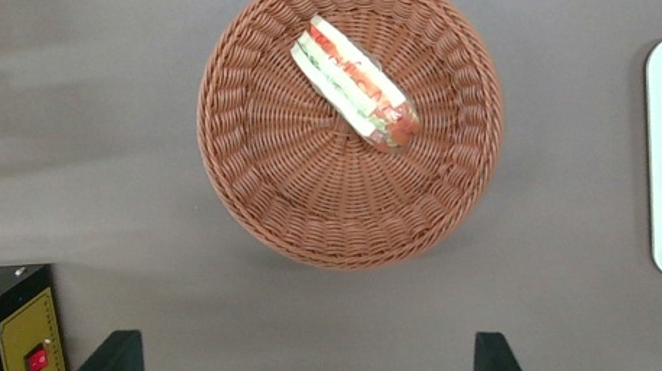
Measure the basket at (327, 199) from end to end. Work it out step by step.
Real size: about 29.2 cm
Endpoints: (242, 225), (457, 10)
Size in pixels = sqrt((457 - 242)^2 + (225 - 10)^2) = 304 px
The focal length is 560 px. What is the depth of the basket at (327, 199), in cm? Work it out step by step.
Depth = focal length * real size / size in pixels = 560 * 29.2 / 304 = 53.8 cm
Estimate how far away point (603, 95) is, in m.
0.589
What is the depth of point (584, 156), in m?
0.600
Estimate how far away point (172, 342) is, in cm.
63.6
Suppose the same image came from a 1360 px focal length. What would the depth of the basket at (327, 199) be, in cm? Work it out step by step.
Depth = focal length * real size / size in pixels = 1360 * 29.2 / 304 = 130.6 cm
